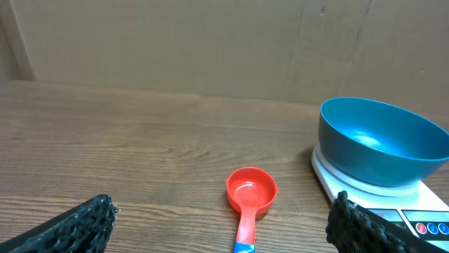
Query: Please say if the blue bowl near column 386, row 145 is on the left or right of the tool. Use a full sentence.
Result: Compared with the jaws, the blue bowl near column 386, row 145 is off to the right.
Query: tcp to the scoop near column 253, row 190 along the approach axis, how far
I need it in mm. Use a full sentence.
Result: Moving straight along its axis, the tool tip reaches the level of the scoop near column 253, row 190 after 171 mm.
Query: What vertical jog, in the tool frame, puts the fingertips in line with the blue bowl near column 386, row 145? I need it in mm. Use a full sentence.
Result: The up/down offset of the blue bowl near column 386, row 145 from the tool axis, in gripper coordinates, is 119 mm down.
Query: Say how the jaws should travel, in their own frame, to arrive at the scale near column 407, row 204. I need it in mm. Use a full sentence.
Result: In the end effector's frame, the offset from the fingertips to the scale near column 407, row 204 is 241 mm right, 150 mm down and 151 mm forward.
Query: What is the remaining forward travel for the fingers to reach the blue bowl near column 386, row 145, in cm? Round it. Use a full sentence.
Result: Along the gripper's pointing direction, the blue bowl near column 386, row 145 lies ahead of the fingertips by 25 cm.
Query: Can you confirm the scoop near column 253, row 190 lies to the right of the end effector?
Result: Yes
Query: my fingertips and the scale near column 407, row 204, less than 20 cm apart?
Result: No
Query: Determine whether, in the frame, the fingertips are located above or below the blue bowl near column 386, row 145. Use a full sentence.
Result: The fingertips appear below the blue bowl near column 386, row 145 in the frame.
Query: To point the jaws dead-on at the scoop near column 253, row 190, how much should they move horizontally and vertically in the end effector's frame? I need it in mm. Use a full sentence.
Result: To line the gripper up with the scoop near column 253, row 190 in its own frame, it should move 39 mm right and 142 mm down.
